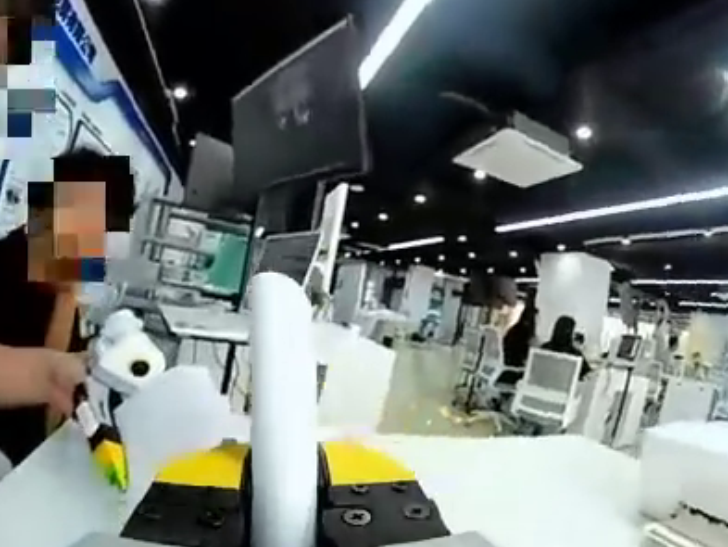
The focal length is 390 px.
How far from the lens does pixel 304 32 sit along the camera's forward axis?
2.195 meters

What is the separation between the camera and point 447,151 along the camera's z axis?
10.723 feet

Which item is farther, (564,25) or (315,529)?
(564,25)

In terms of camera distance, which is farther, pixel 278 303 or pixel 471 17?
pixel 471 17

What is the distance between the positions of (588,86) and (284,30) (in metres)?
2.147

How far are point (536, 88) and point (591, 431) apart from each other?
111.39 inches

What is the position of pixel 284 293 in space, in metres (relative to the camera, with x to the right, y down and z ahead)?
(-0.023, 0.006, 0.113)

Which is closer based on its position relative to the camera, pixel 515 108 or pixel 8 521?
pixel 8 521

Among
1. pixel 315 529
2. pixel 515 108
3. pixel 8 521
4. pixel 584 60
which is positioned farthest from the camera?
pixel 515 108

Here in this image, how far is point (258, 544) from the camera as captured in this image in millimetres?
76

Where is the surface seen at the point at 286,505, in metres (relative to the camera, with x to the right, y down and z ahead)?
(-0.016, 0.056, 0.081)

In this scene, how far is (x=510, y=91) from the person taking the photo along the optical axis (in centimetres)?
247.2

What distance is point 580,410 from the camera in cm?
301.4

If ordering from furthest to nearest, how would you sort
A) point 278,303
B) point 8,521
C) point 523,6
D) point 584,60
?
point 584,60
point 523,6
point 8,521
point 278,303

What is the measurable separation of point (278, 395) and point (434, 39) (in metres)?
2.596

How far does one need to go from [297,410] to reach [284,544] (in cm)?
3.5

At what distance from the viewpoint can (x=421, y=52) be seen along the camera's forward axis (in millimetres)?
2271

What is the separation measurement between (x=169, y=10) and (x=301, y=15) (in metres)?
0.912

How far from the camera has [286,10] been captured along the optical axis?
2.015m

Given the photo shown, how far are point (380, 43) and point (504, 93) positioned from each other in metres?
1.179

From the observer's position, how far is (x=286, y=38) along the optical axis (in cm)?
224.6

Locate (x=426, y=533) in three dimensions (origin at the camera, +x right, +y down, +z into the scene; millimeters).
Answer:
(17, 56, 72)

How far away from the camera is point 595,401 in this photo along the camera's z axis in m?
2.952
